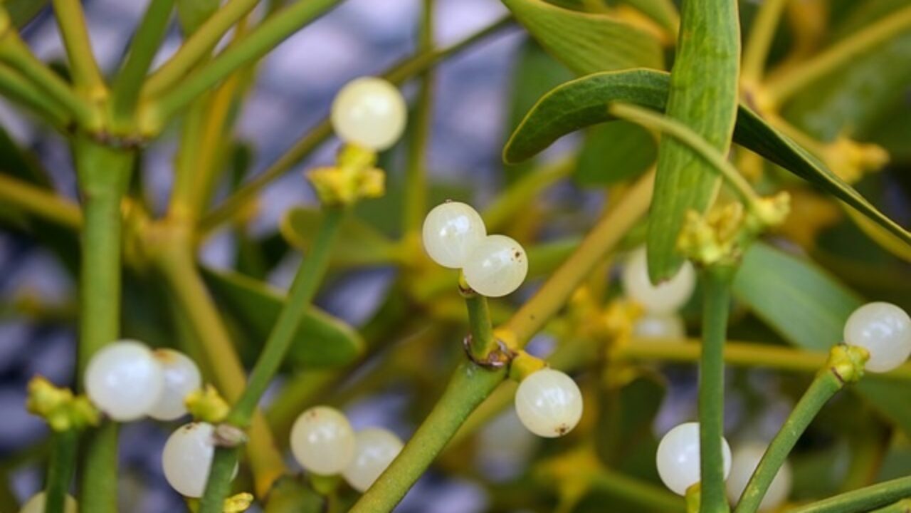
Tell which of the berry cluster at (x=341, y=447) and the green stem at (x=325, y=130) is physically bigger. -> the green stem
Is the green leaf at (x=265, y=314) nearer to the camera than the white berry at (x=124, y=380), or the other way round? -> the white berry
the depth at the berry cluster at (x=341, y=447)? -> 21.4cm
